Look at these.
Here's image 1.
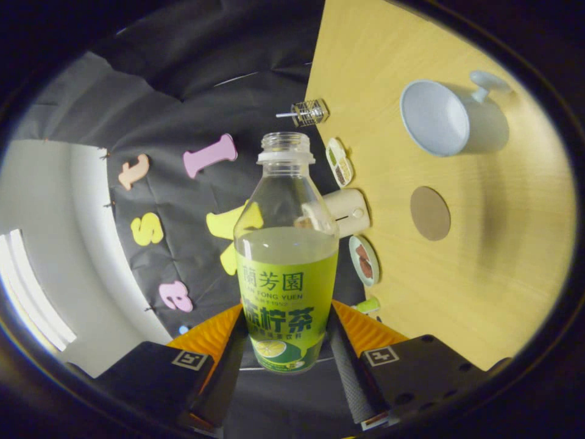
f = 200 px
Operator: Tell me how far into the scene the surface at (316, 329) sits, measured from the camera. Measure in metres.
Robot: 0.099 m or so.
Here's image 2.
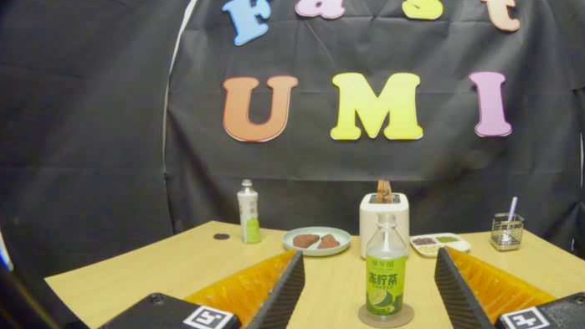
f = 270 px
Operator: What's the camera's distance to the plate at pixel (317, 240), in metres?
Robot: Around 0.772 m.
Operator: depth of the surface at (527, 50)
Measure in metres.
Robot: Somewhere near 0.663 m.
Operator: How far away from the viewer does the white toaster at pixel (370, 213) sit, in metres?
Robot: Its depth is about 0.599 m.
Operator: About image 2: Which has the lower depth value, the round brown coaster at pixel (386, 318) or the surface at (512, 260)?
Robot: It's the round brown coaster at pixel (386, 318).
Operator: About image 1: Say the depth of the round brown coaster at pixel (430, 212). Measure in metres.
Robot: 0.295 m, roughly.
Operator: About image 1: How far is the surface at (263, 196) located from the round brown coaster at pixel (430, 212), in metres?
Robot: I'd say 0.332 m.
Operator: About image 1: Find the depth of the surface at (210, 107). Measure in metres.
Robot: Approximately 0.751 m.
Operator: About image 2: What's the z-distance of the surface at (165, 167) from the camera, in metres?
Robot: About 1.029 m from the camera.
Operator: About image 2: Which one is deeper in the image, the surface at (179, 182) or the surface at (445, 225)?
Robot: The surface at (179, 182) is deeper.
